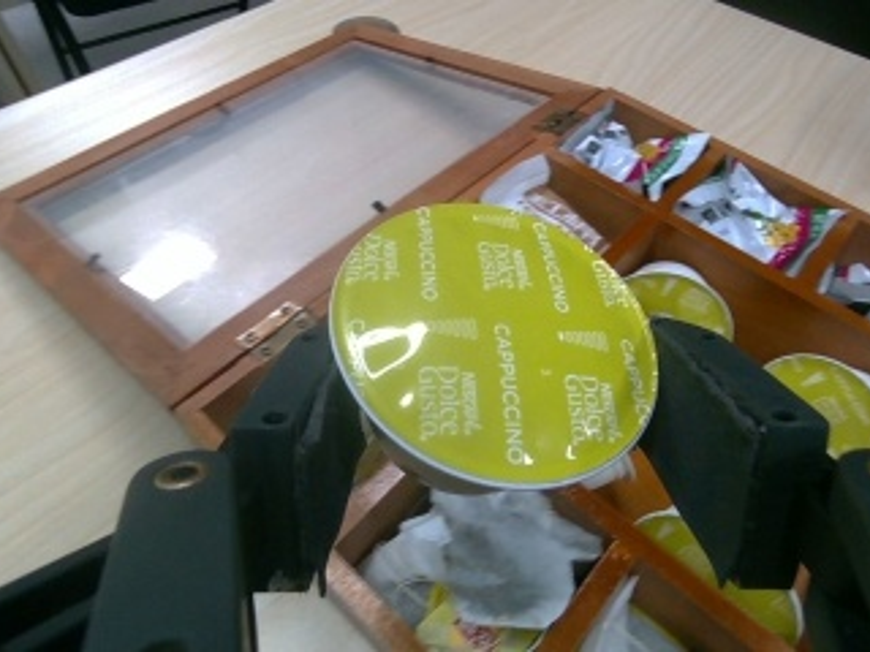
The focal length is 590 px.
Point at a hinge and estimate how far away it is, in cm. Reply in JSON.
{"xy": [286, 321], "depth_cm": 20.9}
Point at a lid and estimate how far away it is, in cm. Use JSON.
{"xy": [490, 330], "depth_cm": 8.9}
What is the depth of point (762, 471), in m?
0.070
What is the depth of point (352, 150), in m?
0.335
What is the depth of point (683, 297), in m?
0.229
